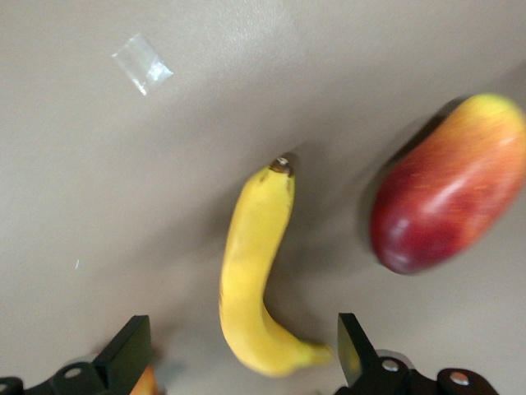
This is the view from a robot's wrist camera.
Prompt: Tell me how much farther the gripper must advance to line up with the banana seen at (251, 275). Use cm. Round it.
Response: 5 centimetres

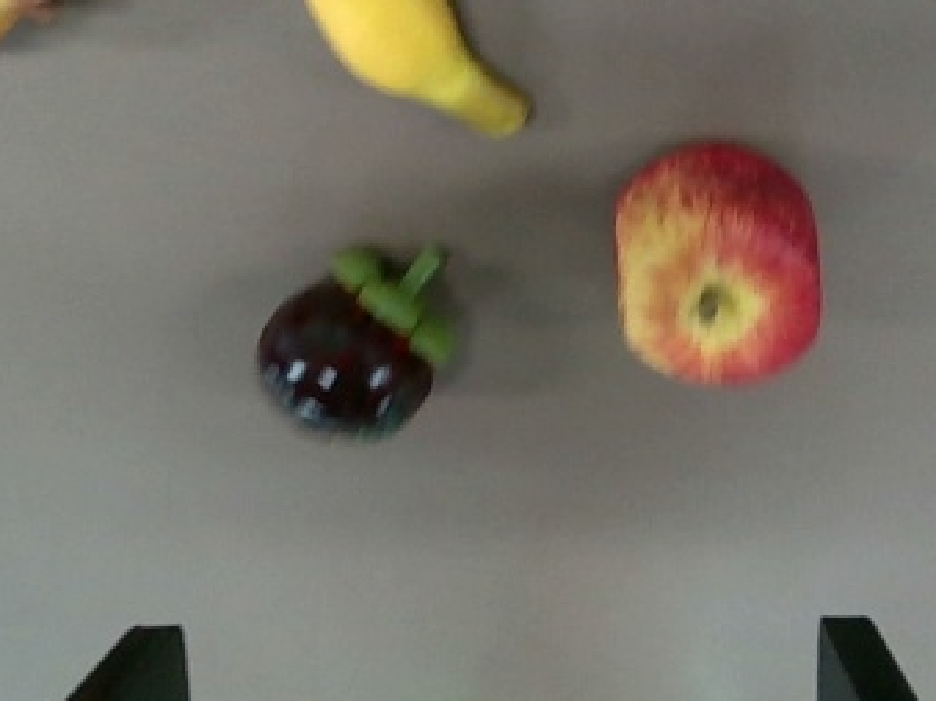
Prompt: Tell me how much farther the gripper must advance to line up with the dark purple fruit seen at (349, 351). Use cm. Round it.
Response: 20 centimetres

